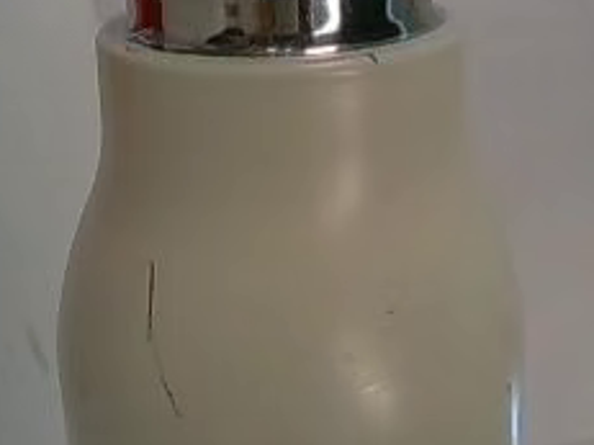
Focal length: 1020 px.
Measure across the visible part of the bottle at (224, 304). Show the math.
Real size ≈ 6.0 cm
Endpoints: (62, 312), (512, 290)
Size in pixels = √((512 - 62)² + (312 - 290)²) = 451 px
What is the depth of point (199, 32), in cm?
11.8
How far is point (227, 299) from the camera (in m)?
0.12
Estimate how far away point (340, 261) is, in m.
0.12
